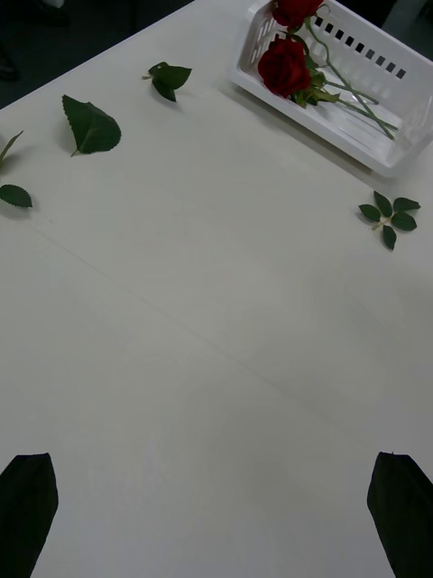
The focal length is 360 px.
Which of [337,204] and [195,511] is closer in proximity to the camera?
[195,511]

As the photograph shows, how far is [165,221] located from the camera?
0.473 metres

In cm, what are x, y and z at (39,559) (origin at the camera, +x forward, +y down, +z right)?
(28.5, 22.0, -14.3)

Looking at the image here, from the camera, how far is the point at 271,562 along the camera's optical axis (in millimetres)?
331

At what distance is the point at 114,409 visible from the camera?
0.352 metres

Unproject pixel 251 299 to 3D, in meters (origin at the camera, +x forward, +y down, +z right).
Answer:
(0.456, 0.013, 0.047)

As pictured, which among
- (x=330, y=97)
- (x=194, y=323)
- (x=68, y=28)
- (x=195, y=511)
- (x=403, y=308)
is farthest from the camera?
(x=68, y=28)

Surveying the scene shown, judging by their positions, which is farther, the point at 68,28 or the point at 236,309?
the point at 68,28

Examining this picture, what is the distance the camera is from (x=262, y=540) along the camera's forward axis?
337 millimetres

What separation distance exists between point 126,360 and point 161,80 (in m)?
0.463

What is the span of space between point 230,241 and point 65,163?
0.803 feet

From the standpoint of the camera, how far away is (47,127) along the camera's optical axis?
0.489 m

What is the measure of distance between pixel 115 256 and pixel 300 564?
14.84 inches

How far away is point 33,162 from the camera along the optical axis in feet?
1.496

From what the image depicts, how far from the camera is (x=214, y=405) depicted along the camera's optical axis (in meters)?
0.381

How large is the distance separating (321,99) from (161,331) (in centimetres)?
55.2

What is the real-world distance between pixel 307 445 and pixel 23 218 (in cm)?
42.0

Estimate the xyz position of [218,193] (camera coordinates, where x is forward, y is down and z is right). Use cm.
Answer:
(52.3, -14.1, 0.6)

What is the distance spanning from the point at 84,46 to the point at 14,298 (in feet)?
6.040

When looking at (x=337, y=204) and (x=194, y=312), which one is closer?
(x=194, y=312)

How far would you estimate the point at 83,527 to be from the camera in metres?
0.302

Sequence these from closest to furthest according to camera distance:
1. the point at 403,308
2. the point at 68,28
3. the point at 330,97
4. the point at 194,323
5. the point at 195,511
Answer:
the point at 195,511, the point at 194,323, the point at 403,308, the point at 330,97, the point at 68,28

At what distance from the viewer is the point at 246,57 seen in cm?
63.1
